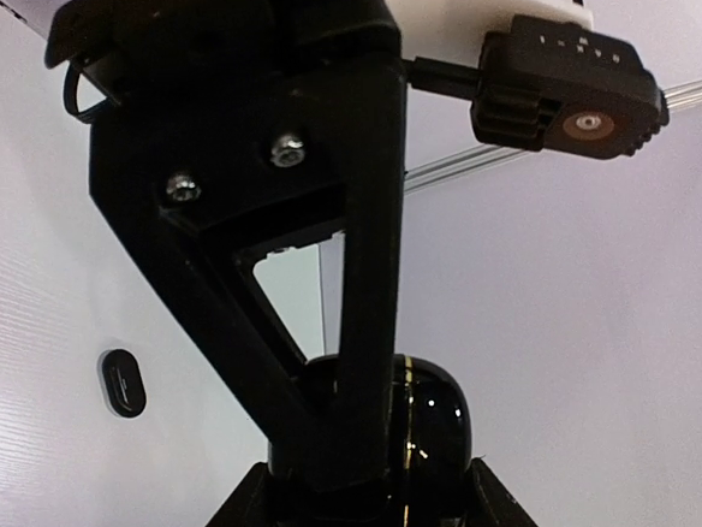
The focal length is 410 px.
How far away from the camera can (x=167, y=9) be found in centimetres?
5.5

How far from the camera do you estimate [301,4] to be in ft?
0.211

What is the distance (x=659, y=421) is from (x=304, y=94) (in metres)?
0.614

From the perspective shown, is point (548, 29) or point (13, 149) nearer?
point (548, 29)

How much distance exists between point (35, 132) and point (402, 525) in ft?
1.509

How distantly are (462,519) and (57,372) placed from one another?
368mm

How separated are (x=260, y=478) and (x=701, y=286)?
65.6 centimetres

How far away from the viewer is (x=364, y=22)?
6.3 centimetres

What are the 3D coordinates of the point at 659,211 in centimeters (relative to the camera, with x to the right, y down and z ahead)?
(49.2, -8.6, 52.3)

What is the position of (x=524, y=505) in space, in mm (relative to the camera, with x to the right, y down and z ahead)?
(244, 343, 474)

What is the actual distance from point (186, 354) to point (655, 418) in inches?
24.48

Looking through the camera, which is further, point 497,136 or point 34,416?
point 34,416

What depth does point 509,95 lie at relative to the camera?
0.292 feet

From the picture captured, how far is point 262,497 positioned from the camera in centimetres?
7.3

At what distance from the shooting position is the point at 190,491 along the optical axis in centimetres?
37.6

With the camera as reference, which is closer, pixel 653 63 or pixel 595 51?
pixel 595 51

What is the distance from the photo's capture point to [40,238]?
31.1 centimetres

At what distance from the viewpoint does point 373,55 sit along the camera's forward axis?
0.065 meters

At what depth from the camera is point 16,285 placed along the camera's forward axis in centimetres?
27.7

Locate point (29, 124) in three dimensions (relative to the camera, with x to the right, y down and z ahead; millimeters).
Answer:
(-332, -143, 316)

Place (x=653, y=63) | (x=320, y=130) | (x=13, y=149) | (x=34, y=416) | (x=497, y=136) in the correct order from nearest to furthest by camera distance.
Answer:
(x=320, y=130) < (x=497, y=136) < (x=34, y=416) < (x=13, y=149) < (x=653, y=63)

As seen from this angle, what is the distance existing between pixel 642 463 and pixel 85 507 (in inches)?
25.78

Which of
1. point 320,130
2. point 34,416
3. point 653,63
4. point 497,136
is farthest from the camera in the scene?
point 653,63
